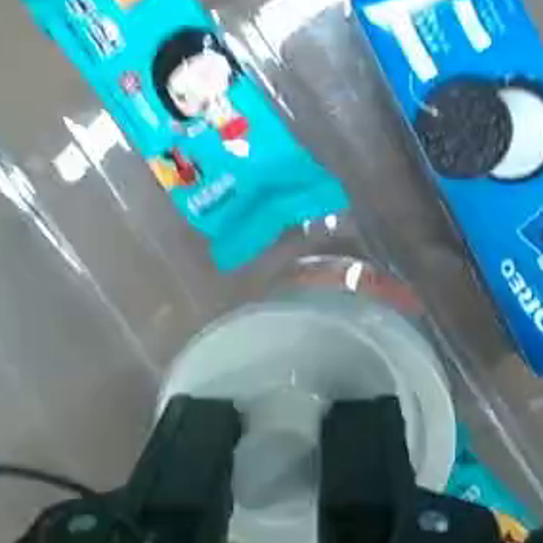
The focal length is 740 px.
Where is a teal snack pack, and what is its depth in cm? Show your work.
Pixel: (119, 6)
Opposite edges: (124, 135), (237, 60)
Span in the image = √((237 − 124)² + (135 − 60)²) = 136 px
Actual span ≈ 4.7 cm
Distance from the camera = focal length × actual span ÷ span in the image = 740 × 4.7 ÷ 136 = 25.6 cm
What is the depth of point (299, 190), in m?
0.265
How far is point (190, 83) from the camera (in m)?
0.249
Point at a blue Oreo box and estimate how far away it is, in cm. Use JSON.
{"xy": [475, 86], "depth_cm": 29.0}
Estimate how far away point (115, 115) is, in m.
0.251
